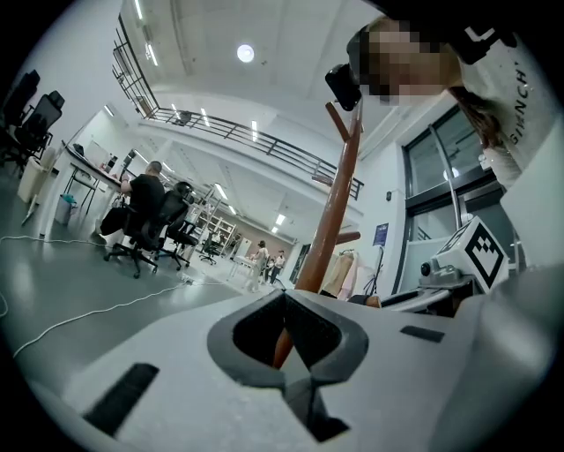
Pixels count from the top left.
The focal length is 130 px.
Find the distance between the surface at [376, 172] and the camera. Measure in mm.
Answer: About 2922 millimeters.
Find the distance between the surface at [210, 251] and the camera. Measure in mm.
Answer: About 4316 millimeters.
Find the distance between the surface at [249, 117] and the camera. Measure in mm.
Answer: About 3341 millimeters.
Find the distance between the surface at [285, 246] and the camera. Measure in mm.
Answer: About 5243 millimeters.
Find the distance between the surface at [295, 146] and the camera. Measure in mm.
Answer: About 3259 millimeters.
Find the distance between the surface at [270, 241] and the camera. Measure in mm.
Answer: About 5272 millimeters.
